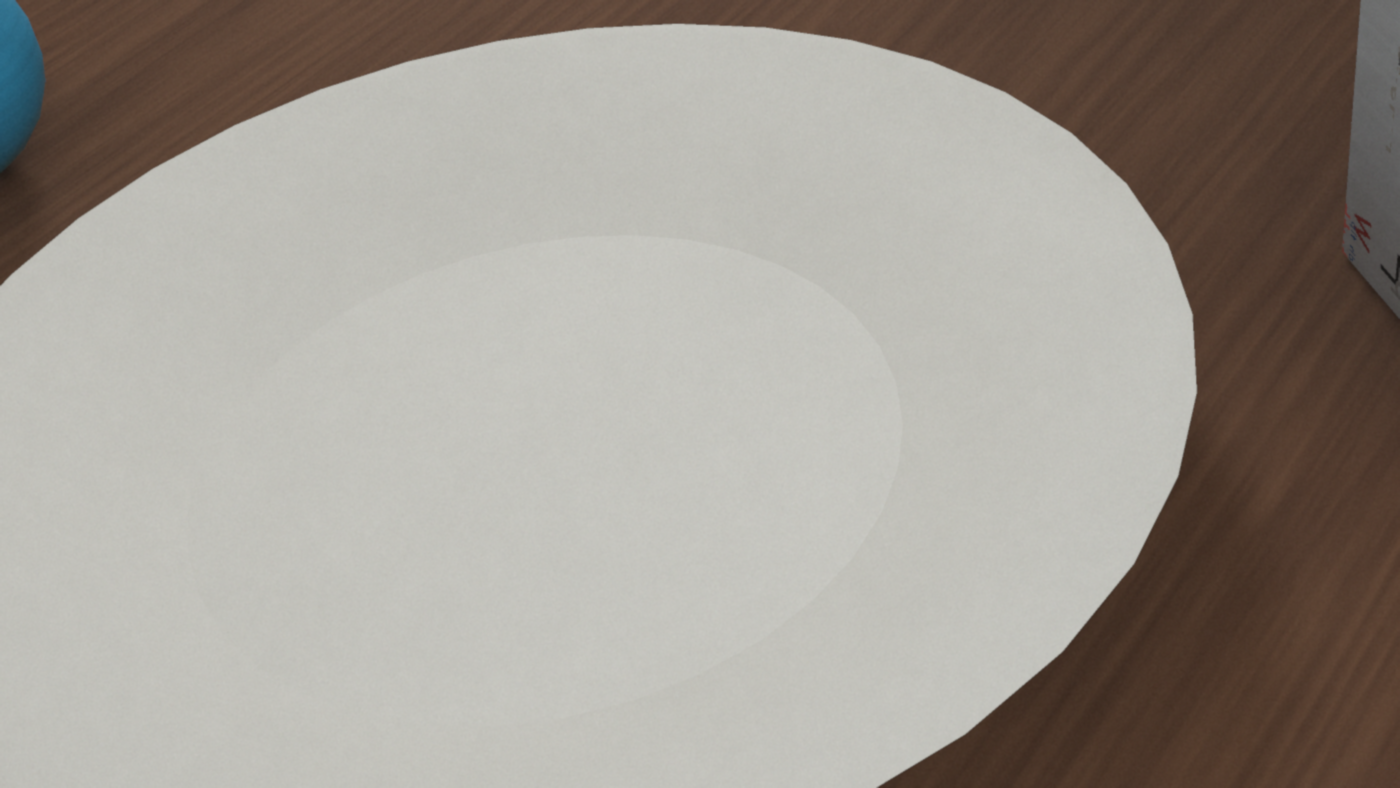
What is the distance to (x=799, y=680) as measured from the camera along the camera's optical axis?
24.2 centimetres

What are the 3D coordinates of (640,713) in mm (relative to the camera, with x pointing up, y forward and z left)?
(-39, 247, 7)

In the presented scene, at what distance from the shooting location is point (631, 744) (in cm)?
23.9

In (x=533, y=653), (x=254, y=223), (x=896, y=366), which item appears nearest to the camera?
(x=533, y=653)

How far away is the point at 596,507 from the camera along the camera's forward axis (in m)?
0.279

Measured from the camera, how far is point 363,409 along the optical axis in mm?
303

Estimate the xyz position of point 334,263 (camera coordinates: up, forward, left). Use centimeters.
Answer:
(2.1, 32.8, 5.9)

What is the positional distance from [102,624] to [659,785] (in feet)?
0.280

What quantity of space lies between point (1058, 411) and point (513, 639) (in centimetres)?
7.7

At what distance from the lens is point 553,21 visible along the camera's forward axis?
1.296 feet

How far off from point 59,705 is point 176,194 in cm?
10.8

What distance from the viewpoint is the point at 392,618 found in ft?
0.880

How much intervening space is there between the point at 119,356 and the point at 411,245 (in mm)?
50

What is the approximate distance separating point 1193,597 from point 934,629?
38 millimetres

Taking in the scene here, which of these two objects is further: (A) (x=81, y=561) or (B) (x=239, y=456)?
(B) (x=239, y=456)

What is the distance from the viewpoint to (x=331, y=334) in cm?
31.9

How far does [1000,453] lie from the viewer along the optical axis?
0.266m

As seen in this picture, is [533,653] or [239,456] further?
[239,456]

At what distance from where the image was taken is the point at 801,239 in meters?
0.317

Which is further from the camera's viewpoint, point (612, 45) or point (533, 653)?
point (612, 45)

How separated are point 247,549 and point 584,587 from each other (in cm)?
5.1

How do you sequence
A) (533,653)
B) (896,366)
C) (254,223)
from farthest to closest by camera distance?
(254,223) > (896,366) > (533,653)

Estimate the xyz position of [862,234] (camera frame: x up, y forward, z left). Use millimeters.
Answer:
(25, 312, -25)
